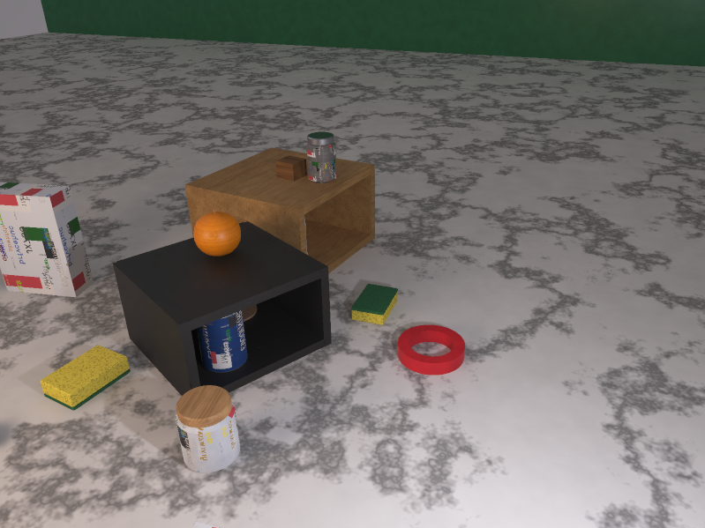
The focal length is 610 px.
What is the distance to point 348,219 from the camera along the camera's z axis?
146.4 centimetres

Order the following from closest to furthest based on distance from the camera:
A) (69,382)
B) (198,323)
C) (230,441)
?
1. (230,441)
2. (198,323)
3. (69,382)

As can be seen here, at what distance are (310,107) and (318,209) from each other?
4.309ft

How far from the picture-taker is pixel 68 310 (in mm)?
1196

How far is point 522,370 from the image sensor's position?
0.999m

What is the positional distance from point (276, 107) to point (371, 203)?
1450mm

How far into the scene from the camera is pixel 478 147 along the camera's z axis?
210.6 centimetres

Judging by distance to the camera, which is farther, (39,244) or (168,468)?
(39,244)

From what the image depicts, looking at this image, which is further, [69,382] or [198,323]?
[69,382]

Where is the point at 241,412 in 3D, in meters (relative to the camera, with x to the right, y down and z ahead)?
(-0.168, 0.226, 0.921)

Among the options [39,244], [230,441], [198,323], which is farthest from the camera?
[39,244]

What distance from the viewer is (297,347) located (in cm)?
104.1

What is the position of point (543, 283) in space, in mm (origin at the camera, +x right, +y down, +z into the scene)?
(393, 40, 1254)

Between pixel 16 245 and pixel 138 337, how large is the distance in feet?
1.233

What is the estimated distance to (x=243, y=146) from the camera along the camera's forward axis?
2172 mm

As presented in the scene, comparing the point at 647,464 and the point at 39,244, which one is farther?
the point at 39,244

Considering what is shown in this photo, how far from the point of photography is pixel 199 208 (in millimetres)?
1294

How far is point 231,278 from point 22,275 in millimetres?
546

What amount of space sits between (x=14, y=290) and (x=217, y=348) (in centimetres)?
58.5

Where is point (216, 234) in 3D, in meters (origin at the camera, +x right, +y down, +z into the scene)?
(-0.225, -0.048, 1.006)

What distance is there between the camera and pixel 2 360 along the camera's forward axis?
1.051 meters

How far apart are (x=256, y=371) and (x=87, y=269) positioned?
516 millimetres

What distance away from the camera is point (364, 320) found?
1134 millimetres
